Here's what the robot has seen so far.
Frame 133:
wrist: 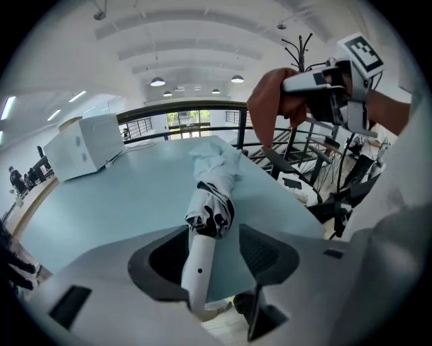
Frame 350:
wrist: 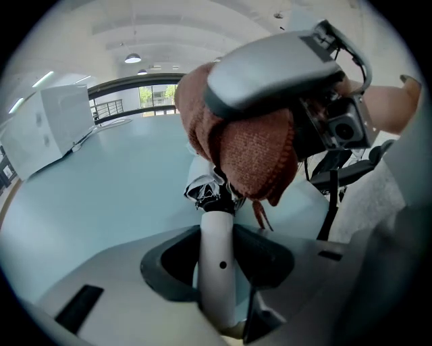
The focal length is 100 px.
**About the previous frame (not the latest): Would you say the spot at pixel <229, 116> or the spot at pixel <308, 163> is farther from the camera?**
the spot at pixel <229, 116>

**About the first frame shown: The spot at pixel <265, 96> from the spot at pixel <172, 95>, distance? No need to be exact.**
709 cm

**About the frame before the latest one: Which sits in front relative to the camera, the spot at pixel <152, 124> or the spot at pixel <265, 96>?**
the spot at pixel <265, 96>

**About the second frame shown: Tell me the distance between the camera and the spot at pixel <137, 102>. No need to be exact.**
413 cm

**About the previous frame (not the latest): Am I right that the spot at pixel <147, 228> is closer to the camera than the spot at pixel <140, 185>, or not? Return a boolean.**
true

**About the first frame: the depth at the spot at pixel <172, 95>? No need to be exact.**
488 cm

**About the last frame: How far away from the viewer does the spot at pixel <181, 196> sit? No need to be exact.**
15 cm

